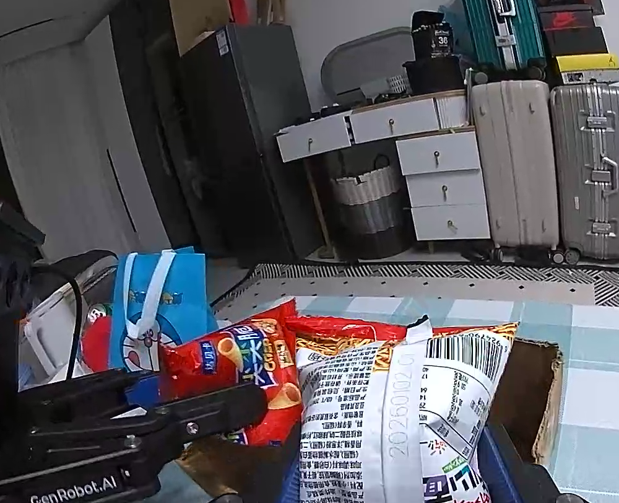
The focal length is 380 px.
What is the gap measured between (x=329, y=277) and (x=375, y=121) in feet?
2.906

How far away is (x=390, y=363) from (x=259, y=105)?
232.7 cm

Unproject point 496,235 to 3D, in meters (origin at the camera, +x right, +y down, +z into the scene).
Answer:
(0.867, -0.102, 1.647)

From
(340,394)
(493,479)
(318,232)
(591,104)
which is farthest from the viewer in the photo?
(318,232)

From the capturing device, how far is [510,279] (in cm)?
151.7

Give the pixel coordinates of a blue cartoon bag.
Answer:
(164,305)

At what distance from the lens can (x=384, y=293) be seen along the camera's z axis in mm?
1759

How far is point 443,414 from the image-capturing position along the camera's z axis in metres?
0.091

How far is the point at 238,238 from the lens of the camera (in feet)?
8.957

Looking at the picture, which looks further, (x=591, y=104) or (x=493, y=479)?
(x=591, y=104)

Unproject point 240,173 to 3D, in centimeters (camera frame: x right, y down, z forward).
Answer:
(-45.8, -51.5, 242.1)

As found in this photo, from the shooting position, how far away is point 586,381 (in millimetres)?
282

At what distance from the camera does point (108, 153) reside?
325.3cm

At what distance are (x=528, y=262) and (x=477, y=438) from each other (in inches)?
71.28

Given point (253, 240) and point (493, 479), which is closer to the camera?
point (493, 479)

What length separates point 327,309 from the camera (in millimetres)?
594

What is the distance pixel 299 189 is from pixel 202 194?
858 millimetres

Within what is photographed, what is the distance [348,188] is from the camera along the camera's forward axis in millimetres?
2044
